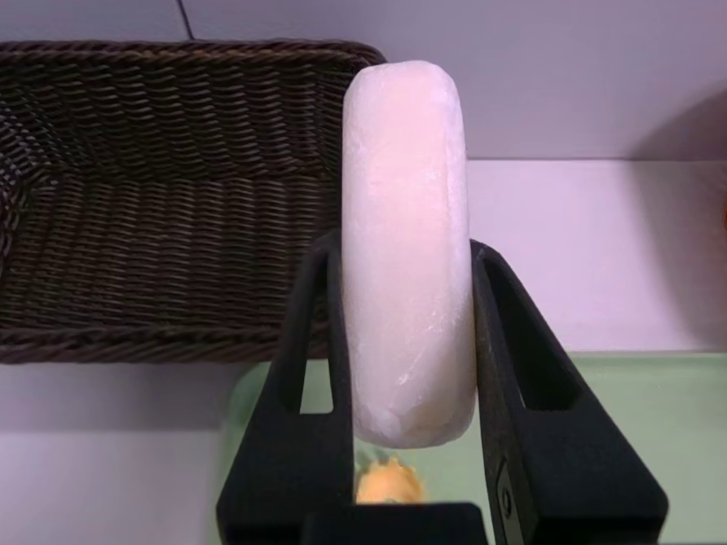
<question>Farther one, the dark basket at 159,252 or pixel 273,485?</question>
<answer>The dark basket at 159,252.</answer>
<question>Compute the depth of pixel 587,183 in camera coordinates.</question>
<answer>Approximately 16 inches.</answer>
<question>Say the depth of pixel 539,511.</question>
<answer>Approximately 4 inches.</answer>
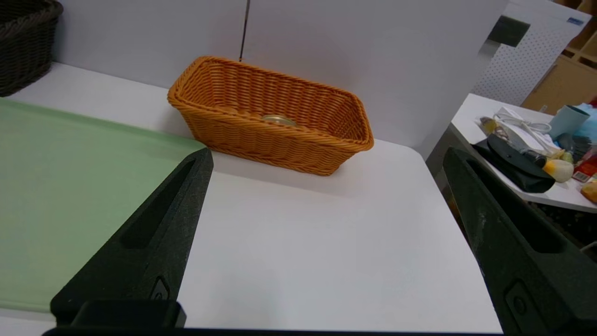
<question>Farther one, pixel 554,19 or pixel 559,160?</question>
<answer>Pixel 554,19.</answer>
<question>Compute the depth of the cluttered side table at 527,158 in camera coordinates.</question>
<answer>Approximately 27 inches.</answer>
<question>Say the depth of pixel 21,113.</question>
<answer>Approximately 16 inches.</answer>
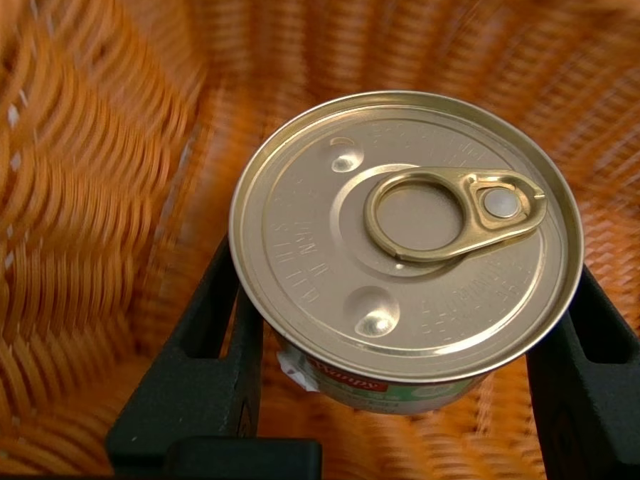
<question>Farther one, pixel 343,81 or the tin can at 405,227?</question>
<answer>Pixel 343,81.</answer>
<question>Compute the depth of pixel 357,126 in camera coordinates.</question>
<answer>Approximately 4 inches.</answer>
<question>Say the depth of pixel 500,268.</question>
<answer>Approximately 3 inches.</answer>
